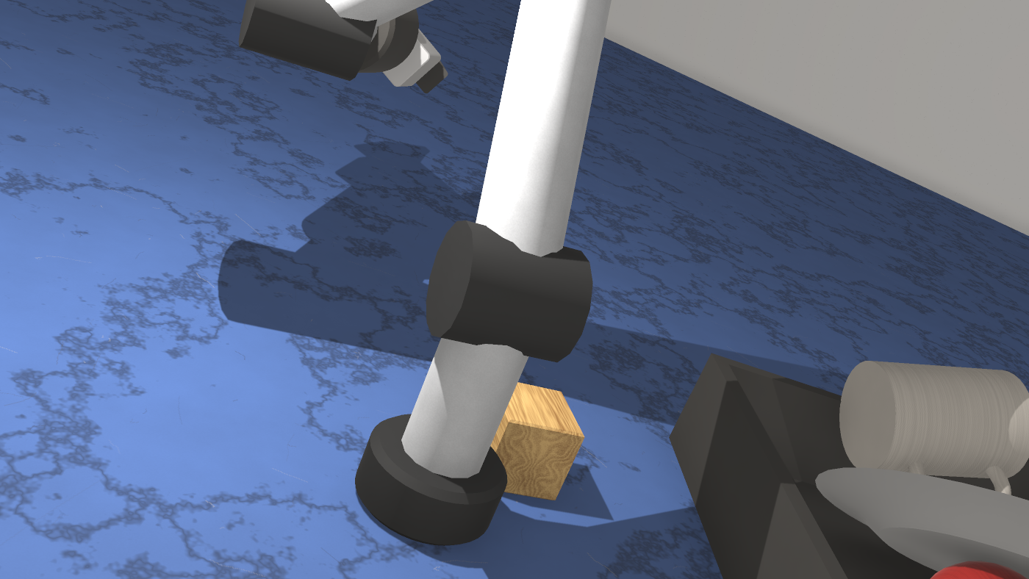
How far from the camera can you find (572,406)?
29.30 inches

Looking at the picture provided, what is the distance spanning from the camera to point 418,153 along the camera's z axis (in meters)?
1.201

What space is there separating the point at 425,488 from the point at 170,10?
1076 millimetres

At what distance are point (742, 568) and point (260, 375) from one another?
0.312 m

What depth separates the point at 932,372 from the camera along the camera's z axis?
27.31 inches

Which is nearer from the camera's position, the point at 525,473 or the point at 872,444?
the point at 525,473

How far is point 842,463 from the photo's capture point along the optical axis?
764mm

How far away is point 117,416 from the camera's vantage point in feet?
1.749

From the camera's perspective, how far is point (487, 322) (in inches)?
19.24

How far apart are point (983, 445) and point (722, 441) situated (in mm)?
178

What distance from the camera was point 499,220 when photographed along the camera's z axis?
50.1 centimetres

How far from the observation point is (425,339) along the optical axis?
0.754 meters

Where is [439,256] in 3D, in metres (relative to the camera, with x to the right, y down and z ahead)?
(-0.039, -0.017, 0.526)

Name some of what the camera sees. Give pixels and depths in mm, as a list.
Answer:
- mug (936,420): 672 mm

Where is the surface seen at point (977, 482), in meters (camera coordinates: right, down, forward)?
(0.357, 0.149, 0.779)

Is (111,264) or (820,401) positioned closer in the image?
(111,264)

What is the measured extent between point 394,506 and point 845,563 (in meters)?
0.330
